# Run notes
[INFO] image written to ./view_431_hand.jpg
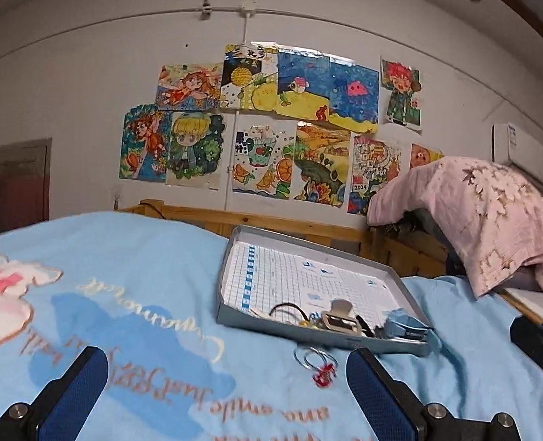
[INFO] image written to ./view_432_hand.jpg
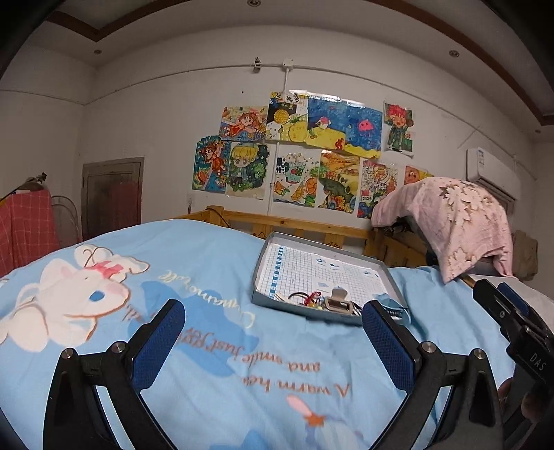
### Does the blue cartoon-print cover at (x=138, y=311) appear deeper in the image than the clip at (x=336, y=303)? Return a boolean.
false

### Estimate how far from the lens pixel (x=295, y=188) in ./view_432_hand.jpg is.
approx. 128 centimeters

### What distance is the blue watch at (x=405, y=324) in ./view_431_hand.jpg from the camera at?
approx. 40 centimeters

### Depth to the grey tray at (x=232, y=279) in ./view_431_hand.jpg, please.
approx. 43 centimeters

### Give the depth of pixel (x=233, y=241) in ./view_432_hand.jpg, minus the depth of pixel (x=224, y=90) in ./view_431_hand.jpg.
-73 centimeters

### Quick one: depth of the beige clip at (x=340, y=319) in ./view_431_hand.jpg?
approx. 37 centimeters

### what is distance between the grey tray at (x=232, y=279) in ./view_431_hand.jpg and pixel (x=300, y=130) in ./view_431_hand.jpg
approx. 101 centimeters

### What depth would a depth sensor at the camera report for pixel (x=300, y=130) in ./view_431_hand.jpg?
approx. 128 centimeters

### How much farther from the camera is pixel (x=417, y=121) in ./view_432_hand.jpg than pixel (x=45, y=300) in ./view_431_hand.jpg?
85 centimeters

